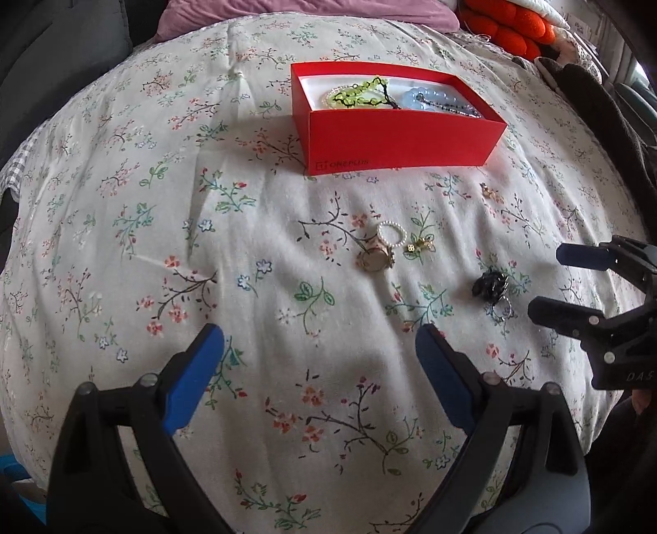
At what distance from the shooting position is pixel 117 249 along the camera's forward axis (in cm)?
14.6

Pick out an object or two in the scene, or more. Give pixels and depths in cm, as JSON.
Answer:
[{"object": "floral bedspread", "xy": [254, 254], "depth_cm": 14.8}]

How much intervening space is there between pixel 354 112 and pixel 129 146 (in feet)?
0.774

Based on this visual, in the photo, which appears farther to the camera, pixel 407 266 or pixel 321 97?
pixel 321 97

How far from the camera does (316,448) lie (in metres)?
0.099

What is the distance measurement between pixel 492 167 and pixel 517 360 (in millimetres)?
183

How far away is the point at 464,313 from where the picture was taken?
0.454 feet

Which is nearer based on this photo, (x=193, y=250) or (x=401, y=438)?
(x=401, y=438)

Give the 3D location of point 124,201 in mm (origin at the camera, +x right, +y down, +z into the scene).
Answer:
(-163, -49, 164)

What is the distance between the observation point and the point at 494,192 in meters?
0.179

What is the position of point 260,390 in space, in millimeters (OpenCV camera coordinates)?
(-29, 67, 114)

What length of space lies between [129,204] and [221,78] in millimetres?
206

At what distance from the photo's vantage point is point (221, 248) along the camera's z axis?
0.147 meters

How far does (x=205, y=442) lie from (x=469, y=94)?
1.147 feet

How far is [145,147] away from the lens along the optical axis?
0.634ft

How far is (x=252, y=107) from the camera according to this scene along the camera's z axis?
0.216 metres

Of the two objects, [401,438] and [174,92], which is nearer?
[401,438]

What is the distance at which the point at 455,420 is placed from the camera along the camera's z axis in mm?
67
